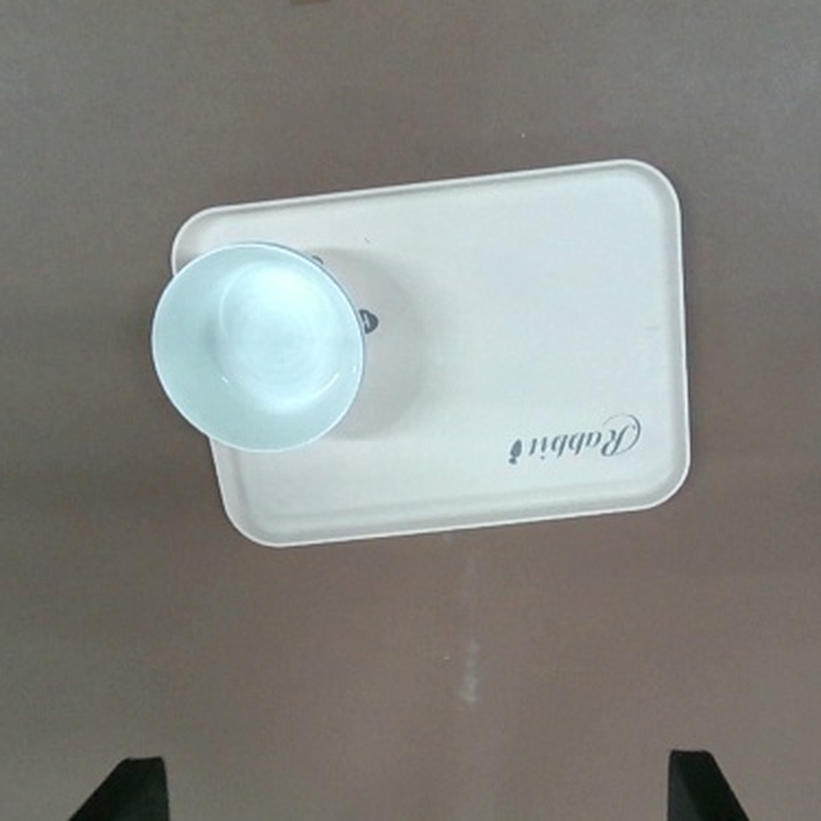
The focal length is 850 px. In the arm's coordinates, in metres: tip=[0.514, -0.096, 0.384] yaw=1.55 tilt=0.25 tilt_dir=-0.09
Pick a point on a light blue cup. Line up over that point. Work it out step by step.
Light blue cup: at (258, 332)
Spot straight below the gripper: (469, 344)
Gap right in the picture ≈ -0.127 m
Gap up in the picture ≈ 0.013 m
Picture right, in the arm's axes = (cos(yaw), sin(yaw)) = (cos(1.55), sin(1.55)) = (0.021, 1.000)
Picture up, in the arm's axes = (-sin(yaw), cos(yaw)) = (-1.000, 0.021)
Move = gap right * picture right + gap up * picture up = -0.127 * (0.021, 1.000) + 0.013 * (-1.000, 0.021) = (-0.016, -0.127) m
Target = tip + move = (0.514, -0.096) + (-0.016, -0.127) = (0.498, -0.223) m
Distance to move = sqrt((-0.016)^2 + (-0.127)^2) = 0.128 m
Lined up already (within 0.02 m)? 0.128 >= 0.02, so no
